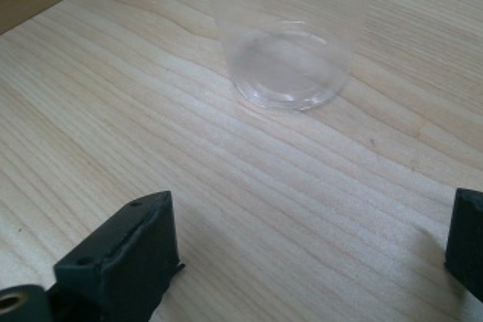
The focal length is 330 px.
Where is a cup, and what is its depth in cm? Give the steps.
Position in the image: (288, 38)
Endpoints: (225, 54), (350, 54)
Size in pixels = 350 - 225 = 125 px
Real size: about 5.1 cm
Distance from the camera = focal length * real size / size in pixels = 330 * 5.1 / 125 = 13.5 cm
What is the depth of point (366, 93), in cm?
13.2
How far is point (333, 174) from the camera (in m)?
0.11
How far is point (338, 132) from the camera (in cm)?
12.3
